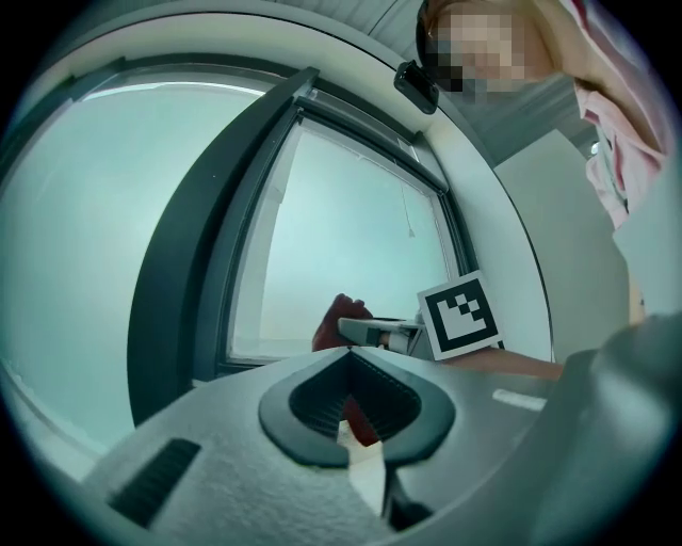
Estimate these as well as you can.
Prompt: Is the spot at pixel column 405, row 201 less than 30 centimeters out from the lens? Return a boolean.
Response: false

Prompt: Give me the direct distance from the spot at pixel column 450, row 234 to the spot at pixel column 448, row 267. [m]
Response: Straight line: 0.163 meters.

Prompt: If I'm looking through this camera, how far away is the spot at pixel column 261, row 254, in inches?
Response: Somewhere near 12.3 inches.

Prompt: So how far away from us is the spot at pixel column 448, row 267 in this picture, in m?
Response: Somewhere near 0.665 meters.

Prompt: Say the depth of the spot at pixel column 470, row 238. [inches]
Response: Around 25.5 inches.

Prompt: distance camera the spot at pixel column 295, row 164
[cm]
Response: I'd estimate 42.1 centimeters.

